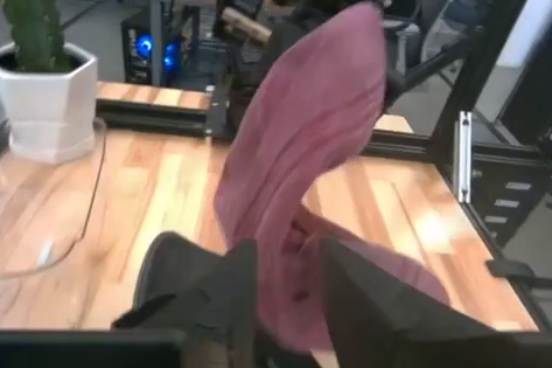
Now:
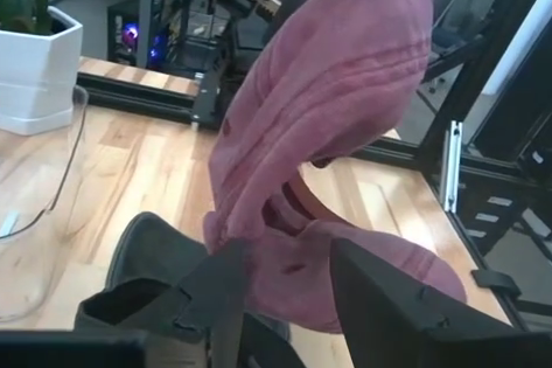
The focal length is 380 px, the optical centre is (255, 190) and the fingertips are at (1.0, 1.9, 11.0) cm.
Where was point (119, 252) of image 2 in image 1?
[144, 274]
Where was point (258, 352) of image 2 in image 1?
[275, 354]
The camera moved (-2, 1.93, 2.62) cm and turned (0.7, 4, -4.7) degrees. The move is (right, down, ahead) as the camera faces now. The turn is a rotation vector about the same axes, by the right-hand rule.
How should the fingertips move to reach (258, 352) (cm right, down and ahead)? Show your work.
In image 1: (275, 354)
Lens distortion: small
Without the rotation = (275, 354) rotated by (-0.7, -4, 4.7) degrees = (235, 360)
Parallax in x = 235 - 258 = -23 px
Pixels from centre = 235 - 255 = -20 px
Depth = (focal length × move right - pixels from centre × move ahead) / parallax = (380 × (-2) - (-20) × 2.62) / (-23) = (-760 - (-52.4)) / (-23) = -707.6 / (-23) = 30.8 cm
Right of the camera = (x - centre x) × depth / focal length = (258 - 255) × 30.8 / 380 = 0.2 cm
Down from the camera = (y - centre y) × depth / focal length = (352 - 190) × 30.8 / 380 = 13.1 cm
Offset = (right, down, depth) - fingertips = (0.2, 13.1, 30.8) - (1.0, 1.9, 11.0) = (-0.8, 11.2, 19.8) cm
Between the fingers? no
